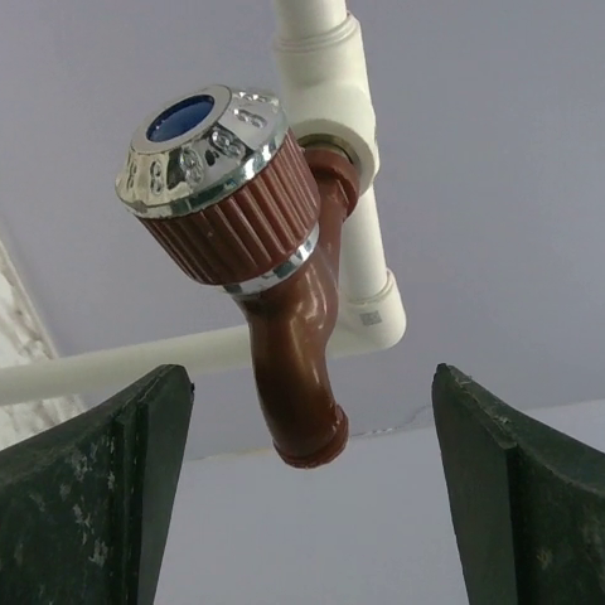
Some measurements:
My fingers vs the copper faucet: how far apart, left to right? (in millimetres)
left by 11

